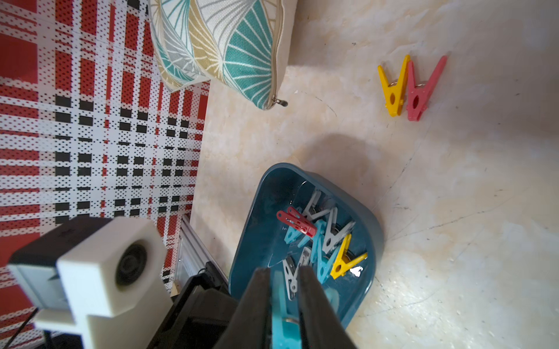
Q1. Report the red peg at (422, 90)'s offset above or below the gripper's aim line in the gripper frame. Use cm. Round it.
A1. up 7 cm

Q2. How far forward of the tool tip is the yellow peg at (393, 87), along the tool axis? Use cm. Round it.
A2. about 15 cm

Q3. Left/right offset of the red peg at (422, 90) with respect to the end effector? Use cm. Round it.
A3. right 13 cm

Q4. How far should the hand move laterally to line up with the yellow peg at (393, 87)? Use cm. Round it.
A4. right 11 cm

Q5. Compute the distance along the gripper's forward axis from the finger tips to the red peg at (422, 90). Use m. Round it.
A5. about 0.14 m

